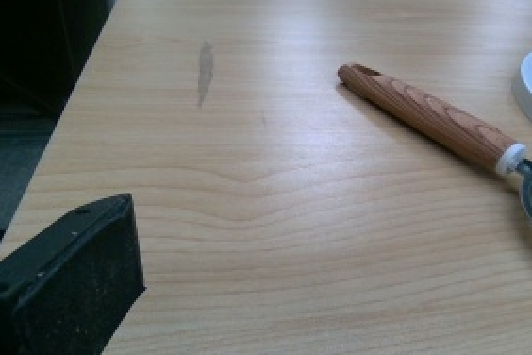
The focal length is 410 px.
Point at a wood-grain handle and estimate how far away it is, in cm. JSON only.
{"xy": [436, 119], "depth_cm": 21.5}
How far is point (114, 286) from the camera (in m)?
0.079
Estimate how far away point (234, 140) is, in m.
0.210
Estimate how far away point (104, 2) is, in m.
1.254
